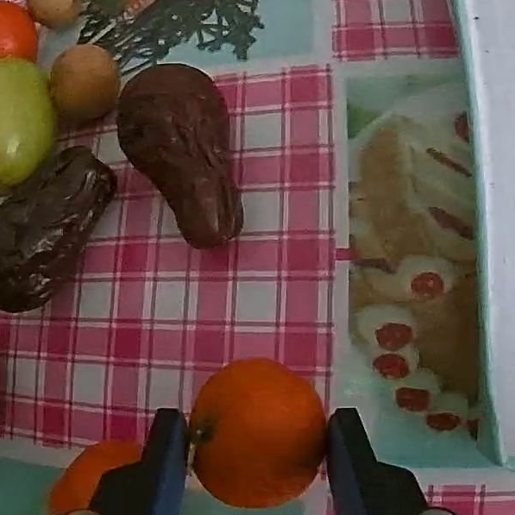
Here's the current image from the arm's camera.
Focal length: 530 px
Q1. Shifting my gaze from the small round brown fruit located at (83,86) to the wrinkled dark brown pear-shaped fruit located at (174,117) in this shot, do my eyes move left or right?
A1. right

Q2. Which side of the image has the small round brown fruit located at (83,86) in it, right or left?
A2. left

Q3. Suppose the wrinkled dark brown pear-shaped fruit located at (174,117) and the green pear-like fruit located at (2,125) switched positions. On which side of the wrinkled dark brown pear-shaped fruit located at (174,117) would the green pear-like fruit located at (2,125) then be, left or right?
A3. right

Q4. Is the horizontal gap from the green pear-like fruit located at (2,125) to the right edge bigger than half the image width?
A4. yes

